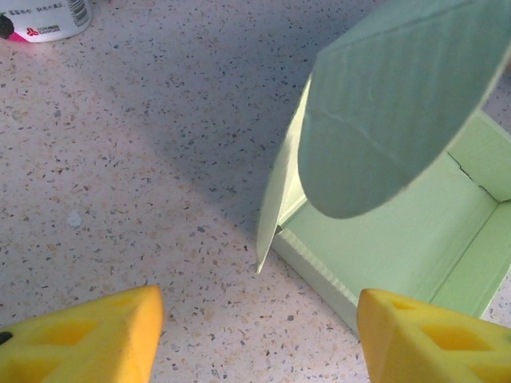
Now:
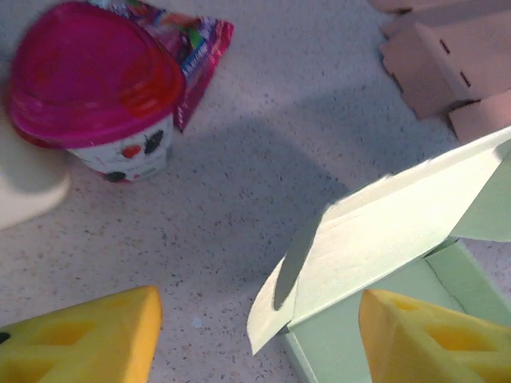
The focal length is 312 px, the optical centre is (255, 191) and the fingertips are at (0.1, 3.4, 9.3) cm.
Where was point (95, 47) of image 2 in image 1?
out of view
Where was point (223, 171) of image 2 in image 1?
[152, 53]
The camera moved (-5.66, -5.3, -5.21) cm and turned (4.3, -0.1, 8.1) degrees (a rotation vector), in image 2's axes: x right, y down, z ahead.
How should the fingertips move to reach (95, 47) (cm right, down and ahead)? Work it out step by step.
Same point in image 1: out of view, so can't triangulate
Depth by eye ≈ 17.7 cm
Right of the camera ≈ -9.2 cm
Down from the camera ≈ -8.3 cm
From the fingertips = (right, down, depth) - fingertips = (-9.2, -8.3, 17.7) - (0.1, 3.4, 9.3) = (-9.3, -11.7, 8.4) cm
Would the fingertips close on that exact spot? no
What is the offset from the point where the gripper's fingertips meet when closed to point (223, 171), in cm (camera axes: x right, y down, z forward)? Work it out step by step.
Same point in image 1: (152, 53)
Lens distortion: small
With the camera's turn undone = (152, 53) rotated by (-4.3, 0.1, -8.1) degrees = (139, 95)
Parallax in x = 139 - 223 = -84 px
Pixels from centre = 139 - 255 = -116 px
Depth = (focal length × move right - pixels from centre × move ahead) / parallax = (312 × (-5.66) - (-116) × (-5.21)) / (-84) = (-1765.92 - 604.36) / (-84) = -2370.28 / (-84) = 28.2 cm
Right of the camera = (x - centre x) × depth / focal length = (223 - 255) × 28.2 / 312 = -2.9 cm
Down from the camera = (y - centre y) × depth / focal length = (171 - 191) × 28.2 / 312 = -1.8 cm
From the fingertips = (right, down, depth) - fingertips = (-2.9, -1.8, 28.2) - (0.1, 3.4, 9.3) = (-3.0, -5.2, 18.9) cm
Would the fingertips close on that exact spot? no
